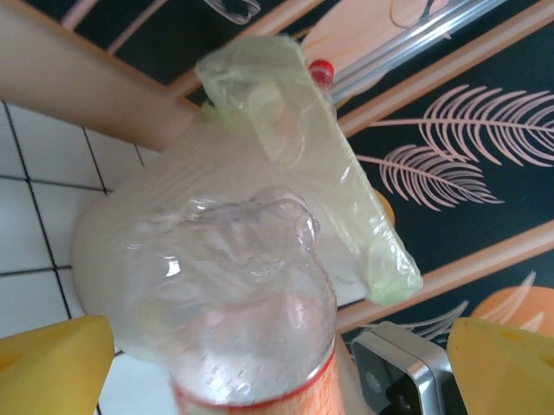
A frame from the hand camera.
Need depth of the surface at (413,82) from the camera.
I'd estimate 0.67 m.
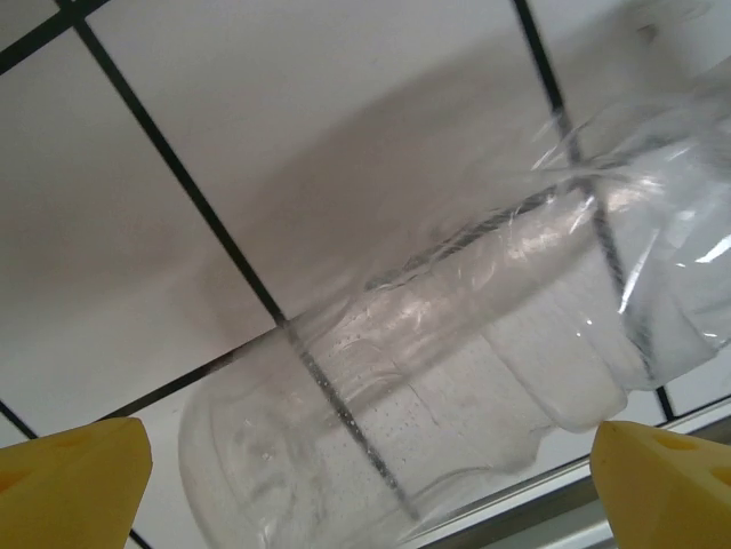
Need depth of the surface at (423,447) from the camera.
I'd estimate 0.16 m.
